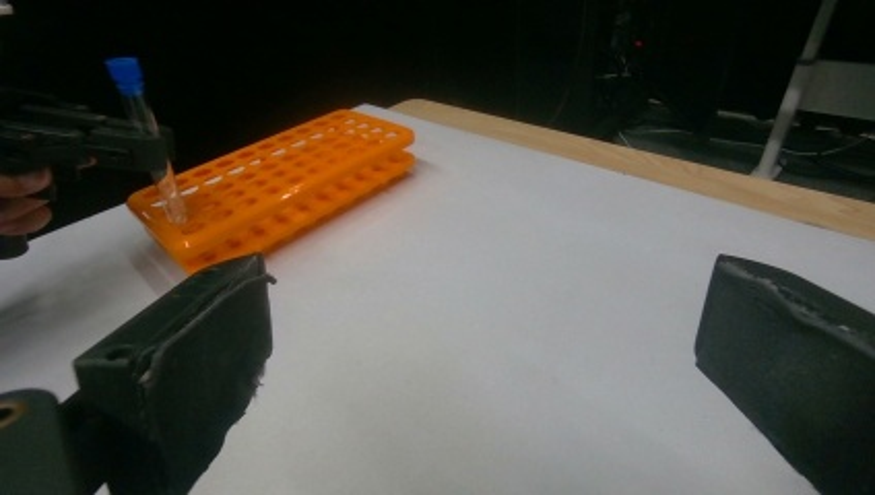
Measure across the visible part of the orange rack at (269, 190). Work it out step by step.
Physical span ≈ 23.6 cm
Edge pixels: (157, 239), (411, 136)
Span in the image = sqrt((411 - 157)^2 + (239 - 136)^2) = 274 px
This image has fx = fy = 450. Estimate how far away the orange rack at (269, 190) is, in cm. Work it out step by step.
Depth = focal length * physical span / span in the image = 450 * 23.6 / 274 = 38.8 cm
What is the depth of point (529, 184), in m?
0.43
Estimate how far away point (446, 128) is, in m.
0.56
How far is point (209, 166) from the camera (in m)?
0.42
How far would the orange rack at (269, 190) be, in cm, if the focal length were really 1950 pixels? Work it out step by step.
Depth = focal length * physical span / span in the image = 1950 * 23.6 / 274 = 168.0 cm
